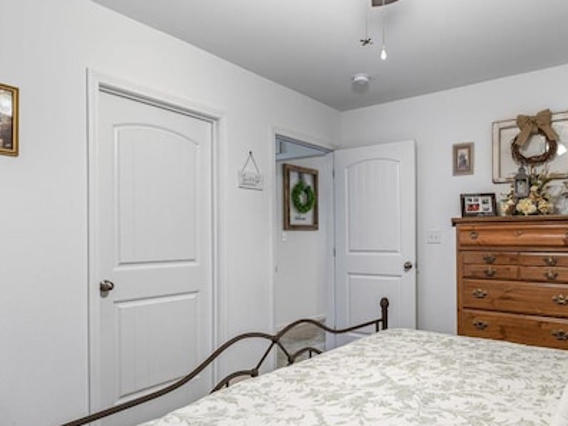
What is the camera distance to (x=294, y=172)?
507 centimetres

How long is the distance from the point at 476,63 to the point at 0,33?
9.03 ft

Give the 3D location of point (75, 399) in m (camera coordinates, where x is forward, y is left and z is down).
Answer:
(2.37, 1.04, 0.95)

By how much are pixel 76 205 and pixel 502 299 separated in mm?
2578

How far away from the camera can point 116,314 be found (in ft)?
8.63

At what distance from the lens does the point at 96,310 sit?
2468 millimetres

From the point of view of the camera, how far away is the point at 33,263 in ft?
7.41

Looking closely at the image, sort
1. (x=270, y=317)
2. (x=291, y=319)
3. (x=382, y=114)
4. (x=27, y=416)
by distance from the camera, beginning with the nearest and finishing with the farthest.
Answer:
1. (x=27, y=416)
2. (x=270, y=317)
3. (x=382, y=114)
4. (x=291, y=319)

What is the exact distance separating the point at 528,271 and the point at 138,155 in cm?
252

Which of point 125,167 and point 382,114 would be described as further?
point 382,114

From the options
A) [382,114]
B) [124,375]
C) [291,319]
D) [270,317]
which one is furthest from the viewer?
[291,319]

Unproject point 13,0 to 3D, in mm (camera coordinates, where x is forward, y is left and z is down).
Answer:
(2283, 1203, -954)

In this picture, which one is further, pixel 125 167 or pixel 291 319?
pixel 291 319

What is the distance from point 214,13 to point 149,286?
5.22 feet

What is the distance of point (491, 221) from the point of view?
9.49 feet

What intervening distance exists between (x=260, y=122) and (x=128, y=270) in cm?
147

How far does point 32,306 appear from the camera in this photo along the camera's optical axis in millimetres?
2244

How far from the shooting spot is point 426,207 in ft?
12.2

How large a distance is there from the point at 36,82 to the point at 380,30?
1.82 metres

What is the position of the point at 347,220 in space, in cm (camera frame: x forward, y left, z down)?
(405, -60, 7)

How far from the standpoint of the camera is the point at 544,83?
10.3ft

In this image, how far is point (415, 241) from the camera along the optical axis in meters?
3.65

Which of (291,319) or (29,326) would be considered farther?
(291,319)
